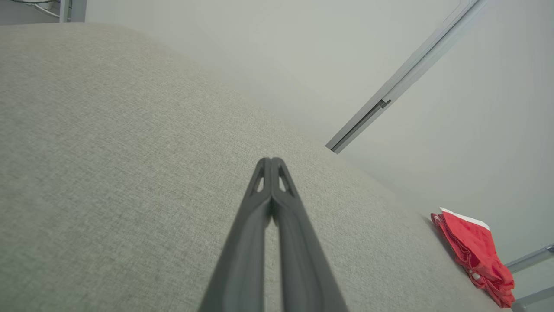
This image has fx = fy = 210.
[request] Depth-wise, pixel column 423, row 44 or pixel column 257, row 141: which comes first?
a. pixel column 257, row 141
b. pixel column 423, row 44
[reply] a
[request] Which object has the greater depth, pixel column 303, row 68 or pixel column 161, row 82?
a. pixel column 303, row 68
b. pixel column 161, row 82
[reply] a
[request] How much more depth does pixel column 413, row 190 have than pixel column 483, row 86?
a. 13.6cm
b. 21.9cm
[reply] b
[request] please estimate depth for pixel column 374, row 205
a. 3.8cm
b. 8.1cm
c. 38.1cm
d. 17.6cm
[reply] c
